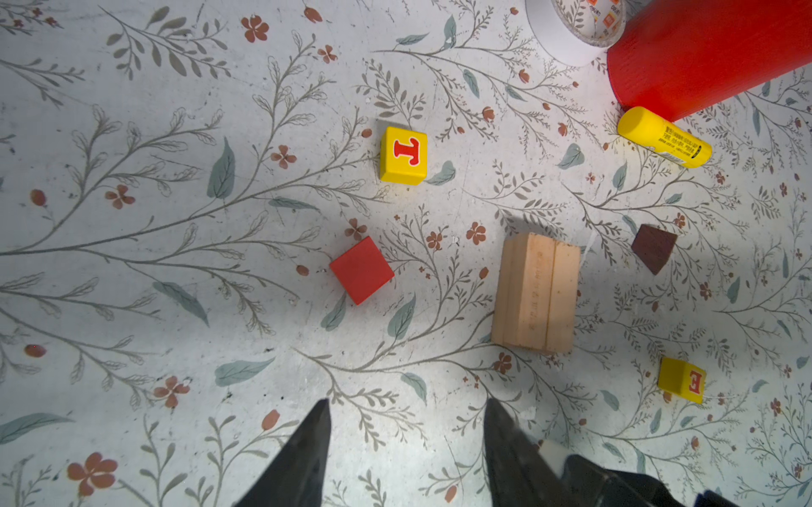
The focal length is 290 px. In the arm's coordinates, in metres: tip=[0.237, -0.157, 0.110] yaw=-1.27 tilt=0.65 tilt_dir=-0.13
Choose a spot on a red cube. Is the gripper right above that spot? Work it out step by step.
Red cube: pixel (362, 270)
Spot straight below the gripper: (358, 354)
Gap right in the image ≈ 0.000 m
Gap up in the image ≈ 0.050 m
Image right, in the arm's axes = (cos(yaw), sin(yaw)) = (cos(-1.27), sin(-1.27)) = (0.296, -0.955)
Image up, in the arm's axes = (-sin(yaw), cos(yaw)) = (0.955, 0.296)
Move = gap right · image right + gap up · image up = 0.000 · (0.296, -0.955) + 0.050 · (0.955, 0.296) = (0.048, 0.015) m
New position = tip + move = (0.237, -0.157) + (0.048, 0.015) = (0.285, -0.142) m
Length of the move = √(0.048² + 0.015²) = 0.050 m
Lined up (within 0.02 m)? 0.050 ≥ 0.02, so no
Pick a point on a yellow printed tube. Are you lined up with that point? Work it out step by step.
Yellow printed tube: pixel (647, 129)
Spot straight below the gripper: (358, 354)
Gap right in the image ≈ 0.257 m
Gap up in the image ≈ 0.174 m
Image right, in the arm's axes = (cos(yaw), sin(yaw)) = (cos(-1.27), sin(-1.27)) = (0.296, -0.955)
Image up, in the arm's axes = (-sin(yaw), cos(yaw)) = (0.955, 0.296)
Move = gap right · image right + gap up · image up = 0.257 · (0.296, -0.955) + 0.174 · (0.955, 0.296) = (0.242, -0.194) m
New position = tip + move = (0.237, -0.157) + (0.242, -0.194) = (0.479, -0.351) m
Length of the move = √(0.242² + (-0.194)²) = 0.310 m
Lined up (within 0.02 m)? 0.310 ≥ 0.02, so no
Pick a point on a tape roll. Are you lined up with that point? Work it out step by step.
Tape roll: pixel (565, 39)
Spot straight below the gripper: (358, 354)
Gap right in the image ≈ 0.170 m
Gap up in the image ≈ 0.237 m
Image right, in the arm's axes = (cos(yaw), sin(yaw)) = (cos(-1.27), sin(-1.27)) = (0.296, -0.955)
Image up, in the arm's axes = (-sin(yaw), cos(yaw)) = (0.955, 0.296)
Move = gap right · image right + gap up · image up = 0.170 · (0.296, -0.955) + 0.237 · (0.955, 0.296) = (0.277, -0.092) m
New position = tip + move = (0.237, -0.157) + (0.277, -0.092) = (0.514, -0.249) m
Length of the move = √(0.277² + (-0.092)²) = 0.292 m
Lined up (within 0.02 m)? 0.292 ≥ 0.02, so no
